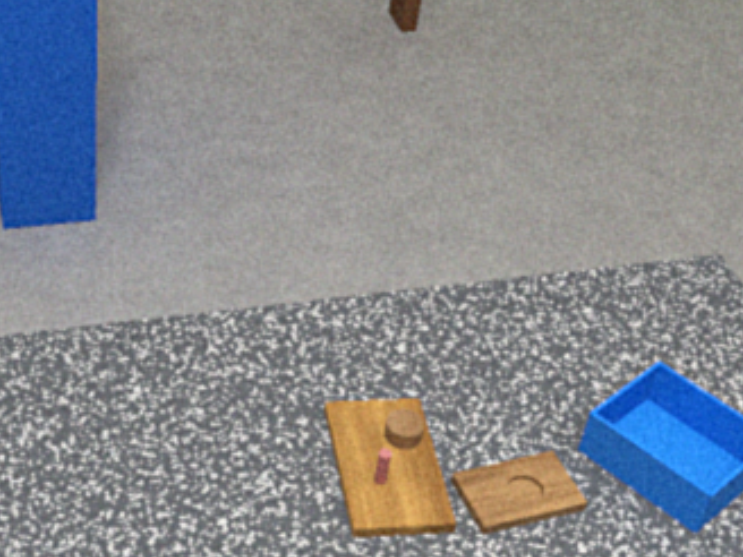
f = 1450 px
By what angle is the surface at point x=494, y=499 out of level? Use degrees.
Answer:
1
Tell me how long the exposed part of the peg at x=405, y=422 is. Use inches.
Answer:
0.5
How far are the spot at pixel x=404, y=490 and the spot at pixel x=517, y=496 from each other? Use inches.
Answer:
2.9
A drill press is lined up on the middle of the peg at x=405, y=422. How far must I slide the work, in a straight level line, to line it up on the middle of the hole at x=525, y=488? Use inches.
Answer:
3.4
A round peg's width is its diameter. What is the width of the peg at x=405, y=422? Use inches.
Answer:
1.0
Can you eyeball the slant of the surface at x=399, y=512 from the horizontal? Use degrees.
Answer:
0
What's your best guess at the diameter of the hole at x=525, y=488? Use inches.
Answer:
0.9
